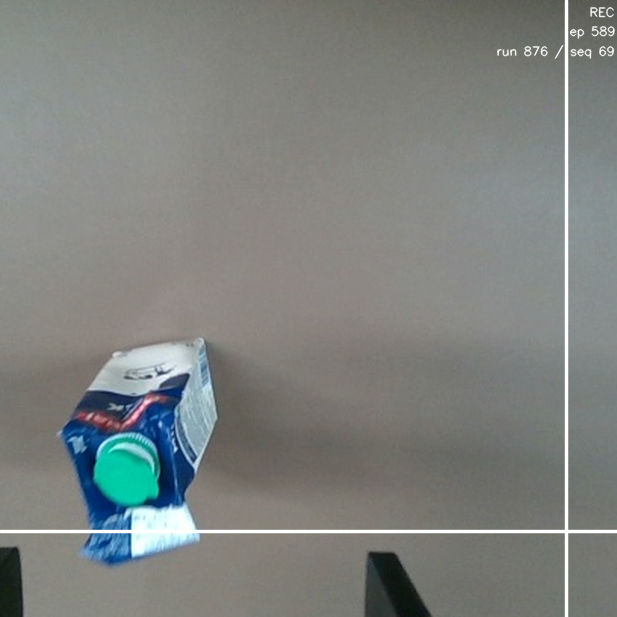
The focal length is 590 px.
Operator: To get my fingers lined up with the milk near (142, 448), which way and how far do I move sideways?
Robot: 1.4 inches left.
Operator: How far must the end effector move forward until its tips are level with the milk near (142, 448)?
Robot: Approx. 5.2 inches.
